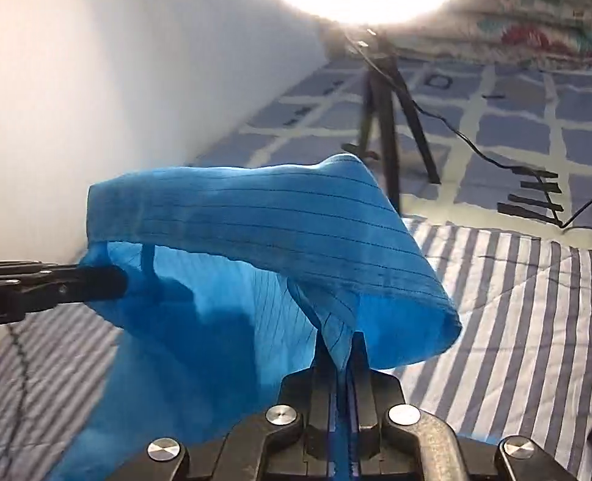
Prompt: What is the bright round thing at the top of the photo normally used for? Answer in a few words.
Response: Giving light

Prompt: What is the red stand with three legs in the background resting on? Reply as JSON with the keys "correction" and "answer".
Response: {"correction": "The three-legged stand is black, not red.", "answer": "It is resting on a patterned cloth surface."}

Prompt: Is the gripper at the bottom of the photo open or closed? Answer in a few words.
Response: Closed, pinching the cloth

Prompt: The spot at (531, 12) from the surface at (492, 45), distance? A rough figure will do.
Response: Around 13 centimeters

